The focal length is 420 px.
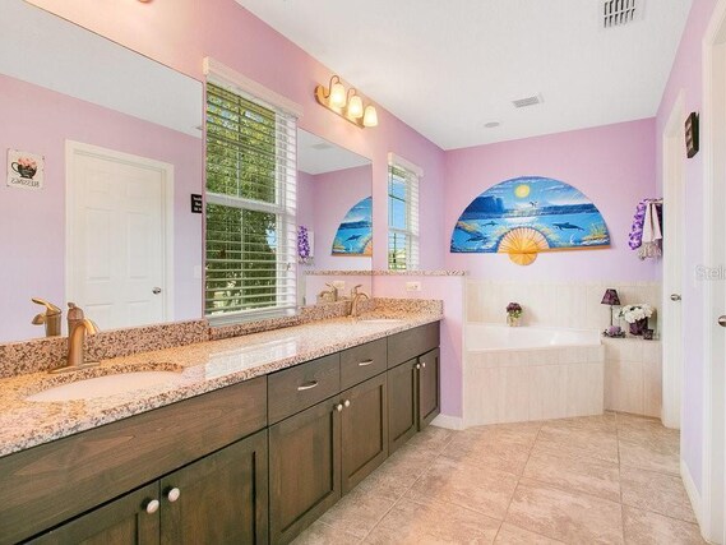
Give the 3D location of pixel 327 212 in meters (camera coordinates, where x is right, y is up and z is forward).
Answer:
(-0.24, 0.40, 2.78)

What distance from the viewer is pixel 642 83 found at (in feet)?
9.76

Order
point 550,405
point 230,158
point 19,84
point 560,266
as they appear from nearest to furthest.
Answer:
point 19,84, point 230,158, point 550,405, point 560,266

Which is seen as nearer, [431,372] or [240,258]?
[240,258]

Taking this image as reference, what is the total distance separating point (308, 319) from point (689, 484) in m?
2.15

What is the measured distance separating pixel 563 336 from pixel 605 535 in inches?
87.6

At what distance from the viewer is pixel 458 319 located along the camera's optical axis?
9.51 ft

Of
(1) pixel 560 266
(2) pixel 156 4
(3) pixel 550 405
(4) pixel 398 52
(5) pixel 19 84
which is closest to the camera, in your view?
(5) pixel 19 84

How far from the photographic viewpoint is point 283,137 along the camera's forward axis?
243 centimetres

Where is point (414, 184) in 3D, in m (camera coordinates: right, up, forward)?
(0.48, 0.82, 3.92)

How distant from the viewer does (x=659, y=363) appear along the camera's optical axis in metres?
3.19

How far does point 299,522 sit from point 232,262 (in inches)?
47.1

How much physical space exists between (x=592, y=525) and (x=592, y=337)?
208 centimetres

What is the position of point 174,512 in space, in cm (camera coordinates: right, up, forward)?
(-52, -66, 115)

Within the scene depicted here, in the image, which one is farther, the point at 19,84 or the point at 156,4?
the point at 156,4

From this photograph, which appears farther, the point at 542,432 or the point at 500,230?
the point at 500,230

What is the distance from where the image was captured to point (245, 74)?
215 cm

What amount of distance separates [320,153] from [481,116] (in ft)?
5.52

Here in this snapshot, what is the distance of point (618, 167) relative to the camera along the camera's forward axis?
3.79m

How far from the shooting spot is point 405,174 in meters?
3.76

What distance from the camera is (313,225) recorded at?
265 cm

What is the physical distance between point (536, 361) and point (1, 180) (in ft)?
10.6

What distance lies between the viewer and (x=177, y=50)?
1.82 meters
